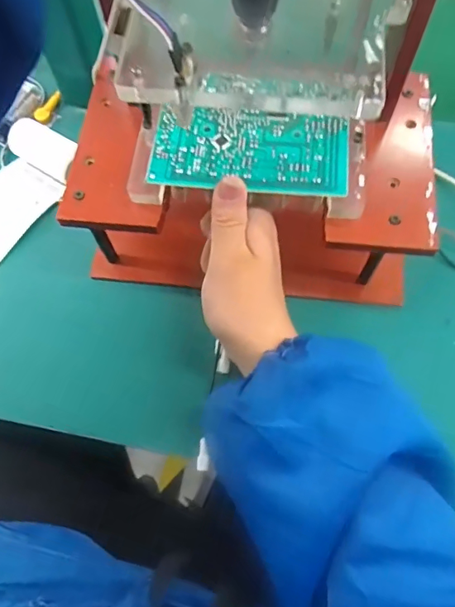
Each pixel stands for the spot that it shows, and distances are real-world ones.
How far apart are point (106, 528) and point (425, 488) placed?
0.332 m

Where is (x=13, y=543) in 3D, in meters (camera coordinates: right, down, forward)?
(-0.184, 0.207, 0.417)

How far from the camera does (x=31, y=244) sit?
426 millimetres

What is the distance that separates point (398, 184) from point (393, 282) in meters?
0.094

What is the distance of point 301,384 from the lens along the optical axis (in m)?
0.271

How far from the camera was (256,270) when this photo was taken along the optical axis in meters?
0.302

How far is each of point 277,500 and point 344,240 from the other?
163 millimetres

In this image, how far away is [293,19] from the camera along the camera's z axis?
273 mm

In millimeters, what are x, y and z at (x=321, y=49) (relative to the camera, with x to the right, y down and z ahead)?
(55, -150, 285)

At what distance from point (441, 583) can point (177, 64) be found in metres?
0.309

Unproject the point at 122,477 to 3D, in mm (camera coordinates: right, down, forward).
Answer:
(-111, 184, 511)

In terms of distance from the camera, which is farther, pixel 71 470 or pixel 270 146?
pixel 71 470

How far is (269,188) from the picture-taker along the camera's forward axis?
30.9 centimetres

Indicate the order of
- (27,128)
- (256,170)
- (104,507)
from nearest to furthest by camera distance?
(256,170) → (27,128) → (104,507)

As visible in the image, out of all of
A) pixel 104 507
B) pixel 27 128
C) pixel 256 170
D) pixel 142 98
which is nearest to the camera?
pixel 142 98

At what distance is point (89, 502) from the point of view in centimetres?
49.9

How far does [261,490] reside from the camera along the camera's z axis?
0.921 ft

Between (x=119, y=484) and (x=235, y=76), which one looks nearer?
(x=235, y=76)

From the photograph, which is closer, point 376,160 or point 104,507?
point 376,160

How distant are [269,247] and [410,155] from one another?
0.122 m

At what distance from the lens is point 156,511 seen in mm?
496

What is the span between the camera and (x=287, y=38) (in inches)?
11.04

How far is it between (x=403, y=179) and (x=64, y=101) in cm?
34.0
